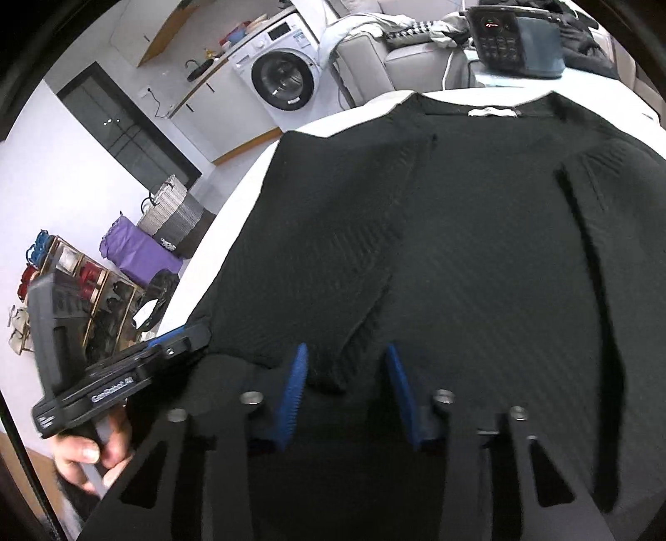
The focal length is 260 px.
1. Range to the point at column 375, row 90? Roughly is fine. Spell it out.
one hundred five centimetres
2. What distance is the point at column 322, row 266 from the camera at? Roughly is fine. Spell it out.
sixteen centimetres
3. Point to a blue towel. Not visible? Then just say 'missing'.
missing
4. Locate a washer with one point. Not visible? Then just say 'missing'.
column 283, row 81
5. In this image, which is closer: the point at column 284, row 299 or the black sweater near column 478, row 232? Not visible? Then just say 'missing'.
the black sweater near column 478, row 232
